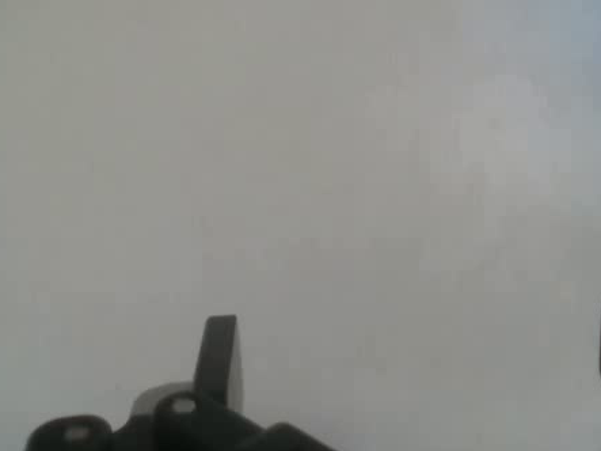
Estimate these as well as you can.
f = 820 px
<question>Along the viewing direction, how far away is point column 392, row 74 in m? A rough figure will do.</question>
<answer>0.39 m.</answer>
<question>Give me the range from the camera to point column 453, row 404. (in m) A rough figure will do.</question>
<answer>0.39 m.</answer>
<question>Please report the distance between the lens and point column 267, row 246. (in m) A rough figure will do.</question>
<answer>0.38 m.</answer>
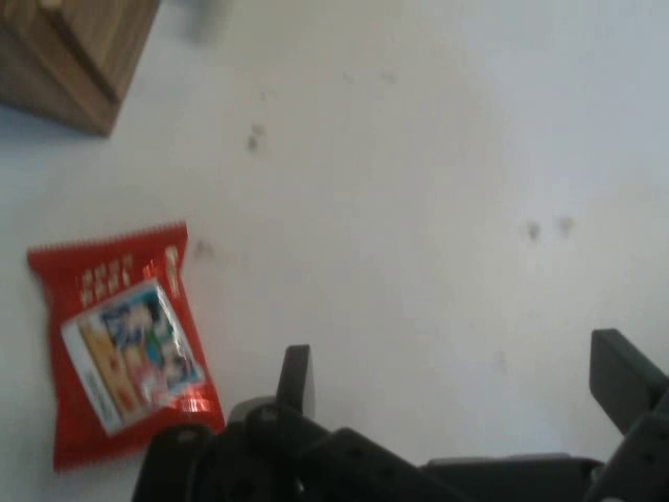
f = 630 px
<question>Along the viewing direction, how far away is the packet at column 120, row 345 in m? A rough figure will do.</question>
<answer>0.34 m.</answer>
<question>Give me the range from the camera to point column 424, row 377. (in m) A rough figure will do.</question>
<answer>0.37 m.</answer>
<question>Please report the distance between the lens and point column 42, row 99. (in m) A rough figure will do.</question>
<answer>0.34 m.</answer>
